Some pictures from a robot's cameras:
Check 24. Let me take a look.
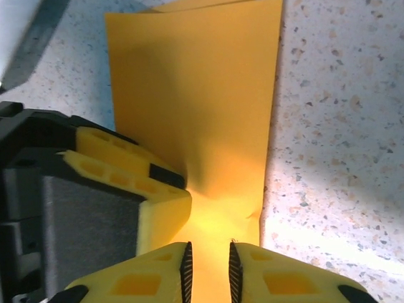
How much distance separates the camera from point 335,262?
Estimated at 0.12 m.
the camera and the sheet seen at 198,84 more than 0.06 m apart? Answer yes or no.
Yes
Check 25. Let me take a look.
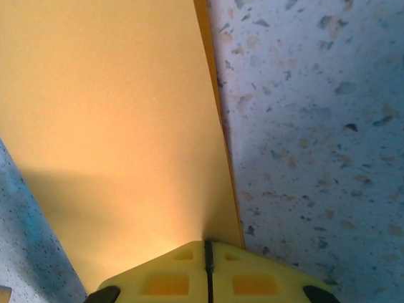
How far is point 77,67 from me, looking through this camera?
The camera is 0.09 m from point 77,67.
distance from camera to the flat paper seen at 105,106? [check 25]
0.09 m, roughly.
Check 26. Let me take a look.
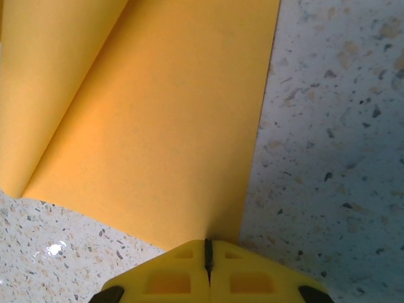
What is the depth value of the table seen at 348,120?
The camera is 0.07 m from the table seen at 348,120.
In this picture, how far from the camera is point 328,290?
Close to 0.08 m.
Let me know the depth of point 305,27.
Around 0.07 m.
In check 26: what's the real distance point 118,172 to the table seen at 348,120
I get 0.08 m.
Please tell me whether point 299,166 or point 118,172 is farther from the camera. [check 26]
Point 118,172 is farther.
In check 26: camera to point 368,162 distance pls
Depth: 0.07 m.
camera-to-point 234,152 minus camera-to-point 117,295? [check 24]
Point 234,152 is 0.07 m farther back.
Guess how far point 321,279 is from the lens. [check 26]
The depth is 0.08 m.
